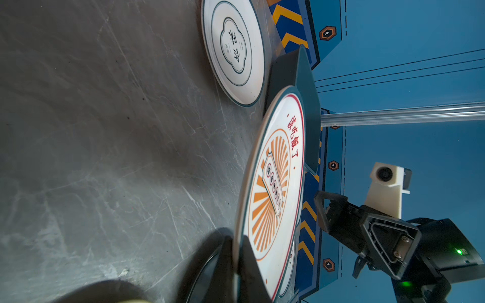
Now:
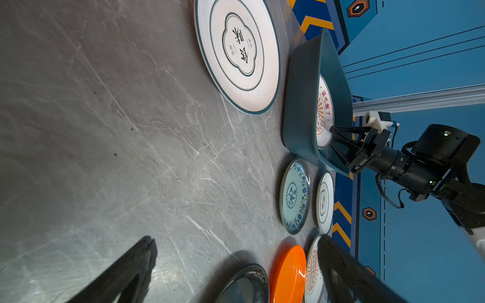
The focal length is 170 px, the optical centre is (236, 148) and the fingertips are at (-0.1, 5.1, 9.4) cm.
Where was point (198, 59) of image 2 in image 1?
[200, 51]
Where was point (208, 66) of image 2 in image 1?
[209, 56]
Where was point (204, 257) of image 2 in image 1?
[193, 227]
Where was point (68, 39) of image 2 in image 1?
[99, 11]
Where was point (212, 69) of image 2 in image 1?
[211, 60]
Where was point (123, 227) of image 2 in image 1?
[130, 185]
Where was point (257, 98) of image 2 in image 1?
[245, 93]
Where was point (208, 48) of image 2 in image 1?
[209, 42]
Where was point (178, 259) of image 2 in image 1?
[172, 224]
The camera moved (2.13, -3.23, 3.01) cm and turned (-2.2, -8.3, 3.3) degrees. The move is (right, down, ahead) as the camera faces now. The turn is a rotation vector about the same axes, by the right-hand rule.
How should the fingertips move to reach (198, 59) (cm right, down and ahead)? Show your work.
Same point in image 1: (200, 51)
Lens distortion: small
With the camera's turn undone = (200, 51) rotated by (2.2, 8.3, -3.3) degrees = (219, 46)
Parallax in x = 219 − 198 = 21 px
Pixels from centre = 219 − 236 = -17 px
Depth = (focal length × move right − pixels from centre × move ahead) ÷ parallax = (170 × 2.13 − (-17) × 3.01) ÷ 21 = (362.1 − (-51.17)) ÷ 21 = 413.27 ÷ 21 = 19.7 cm
Right of the camera ≈ -4.4 cm
Down from the camera ≈ -9.6 cm
Offset = (right, down, depth) − fingertips = (-4.4, -9.6, 19.7) − (-0.1, 5.1, 9.4) = (-4.3, -14.7, 10.3) cm
If I closed now, would that point be between the fingertips? no
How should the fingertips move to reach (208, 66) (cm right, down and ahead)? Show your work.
Same point in image 1: (209, 56)
Lens distortion: small
With the camera's turn undone = (209, 56) rotated by (2.2, 8.3, -3.3) degrees = (228, 50)
Parallax in x = 228 − 208 = 20 px
Pixels from centre = 228 − 236 = -8 px
Depth = (focal length × move right − pixels from centre × move ahead) ÷ parallax = (170 × 2.13 − (-8) × 3.01) ÷ 20 = (362.1 − (-24.08)) ÷ 20 = 386.18 ÷ 20 = 19.3 cm
Right of the camera ≈ -3.2 cm
Down from the camera ≈ -8.8 cm
Offset = (right, down, depth) − fingertips = (-3.2, -8.8, 19.3) − (-0.1, 5.1, 9.4) = (-3.1, -13.9, 9.9) cm
If I closed now, would that point be between the fingertips? no
